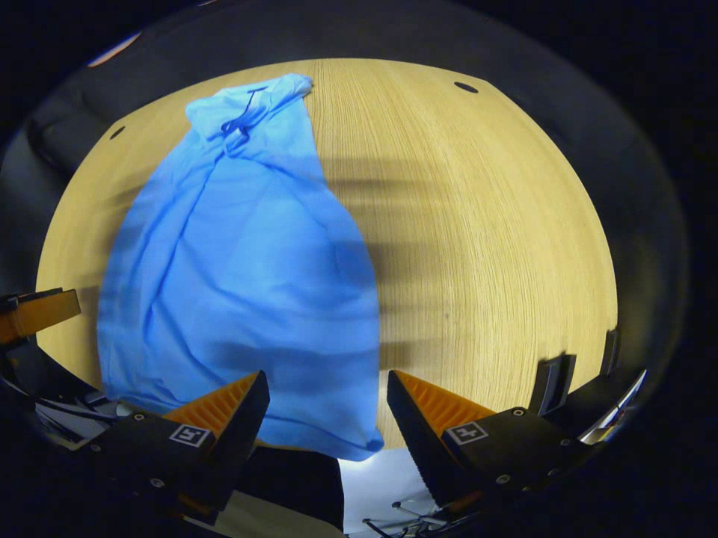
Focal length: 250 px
Along the depth axis, the point at column 298, row 103 lies beyond the point at column 393, row 319 by 7.2 cm.
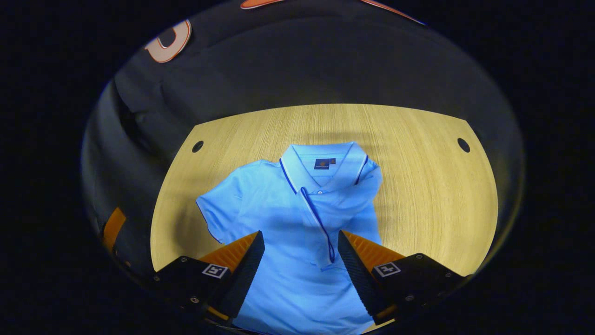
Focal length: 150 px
Along the depth axis, the point at column 210, row 210 lies beyond the shirt @ column 288, row 223 by 3.9 cm.
